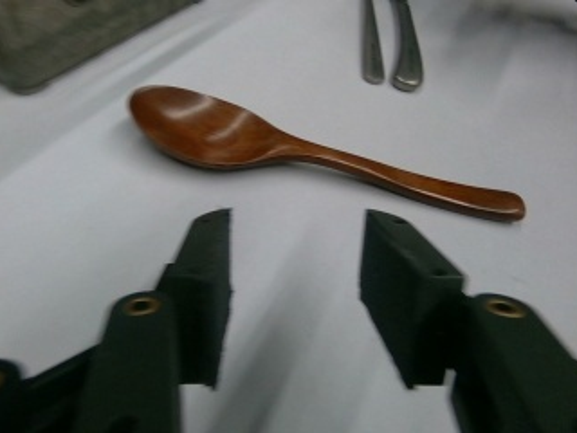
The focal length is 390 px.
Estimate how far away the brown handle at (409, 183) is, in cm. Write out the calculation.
True span ≈ 10.7 cm
Opposite edges: (292, 153), (523, 212)
Span in pixels = √((523 - 292)² + (212 - 153)²) = 238 px
Distance from the camera = focal length × true span / span in pixels = 390 × 10.7 / 238 = 17.5 cm
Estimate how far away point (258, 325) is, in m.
0.135
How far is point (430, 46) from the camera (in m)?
0.274
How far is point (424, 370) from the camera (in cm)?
7.5
